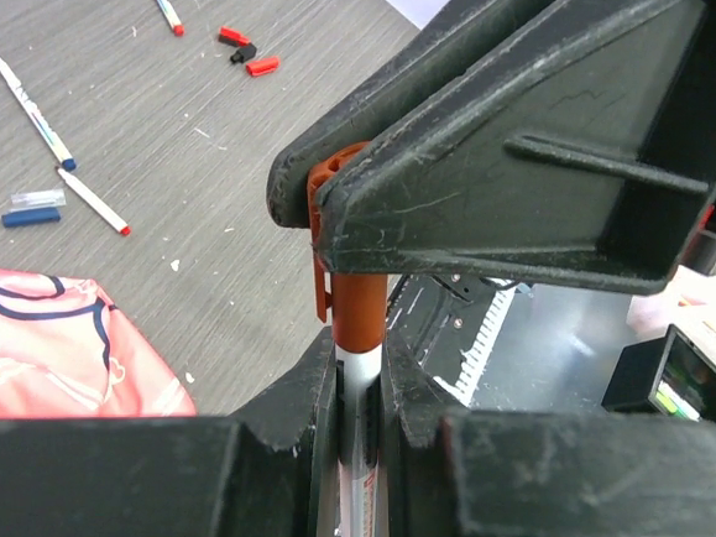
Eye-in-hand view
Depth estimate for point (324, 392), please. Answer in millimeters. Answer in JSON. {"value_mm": 95}
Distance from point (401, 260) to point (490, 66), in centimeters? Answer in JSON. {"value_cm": 3.5}
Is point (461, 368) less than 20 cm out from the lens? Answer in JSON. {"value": false}
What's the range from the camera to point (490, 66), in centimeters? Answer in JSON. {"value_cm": 8.0}
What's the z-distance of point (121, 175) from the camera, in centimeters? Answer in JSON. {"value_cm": 46.7}
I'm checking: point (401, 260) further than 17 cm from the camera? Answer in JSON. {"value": false}
